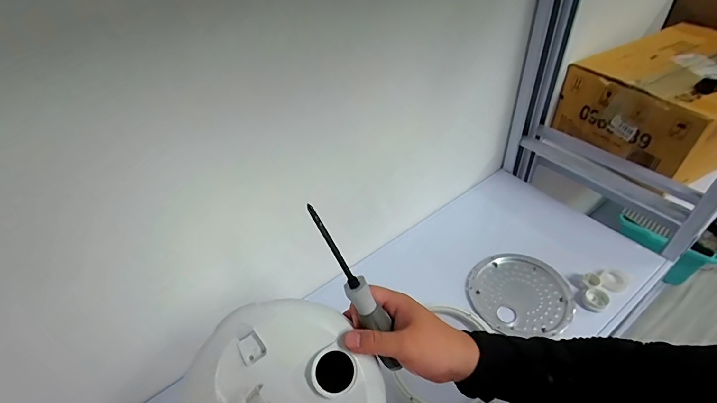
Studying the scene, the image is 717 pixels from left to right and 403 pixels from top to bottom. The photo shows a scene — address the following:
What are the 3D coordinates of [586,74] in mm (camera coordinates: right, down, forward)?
(582, -324, 938)

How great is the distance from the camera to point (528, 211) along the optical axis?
34.08 inches

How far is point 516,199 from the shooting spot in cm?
87.7

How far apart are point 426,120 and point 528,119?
26.2cm

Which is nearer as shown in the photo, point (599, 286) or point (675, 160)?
point (599, 286)

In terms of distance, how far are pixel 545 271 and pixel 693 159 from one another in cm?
51.1

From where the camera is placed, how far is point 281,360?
0.374 m

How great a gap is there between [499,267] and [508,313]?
0.375 ft

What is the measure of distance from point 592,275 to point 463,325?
0.272m

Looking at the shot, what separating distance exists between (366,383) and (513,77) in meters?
0.757

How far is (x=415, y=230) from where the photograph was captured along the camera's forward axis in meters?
0.892

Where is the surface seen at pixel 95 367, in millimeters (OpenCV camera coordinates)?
(-444, 279, 619)

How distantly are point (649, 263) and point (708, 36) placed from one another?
71.1 centimetres

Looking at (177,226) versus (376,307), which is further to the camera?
(177,226)

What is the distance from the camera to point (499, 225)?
34.52 inches

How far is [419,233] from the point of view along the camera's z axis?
890 millimetres

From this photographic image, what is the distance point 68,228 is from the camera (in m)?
0.622

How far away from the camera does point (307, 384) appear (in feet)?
1.217

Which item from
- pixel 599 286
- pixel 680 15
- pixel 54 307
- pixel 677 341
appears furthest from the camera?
pixel 677 341

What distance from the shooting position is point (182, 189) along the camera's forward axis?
77.9 centimetres

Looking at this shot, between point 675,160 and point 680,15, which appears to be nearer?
point 675,160

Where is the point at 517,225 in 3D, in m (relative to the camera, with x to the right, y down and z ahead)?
(0.373, 0.056, 0.862)

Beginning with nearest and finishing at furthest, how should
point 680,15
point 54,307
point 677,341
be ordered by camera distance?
1. point 54,307
2. point 680,15
3. point 677,341
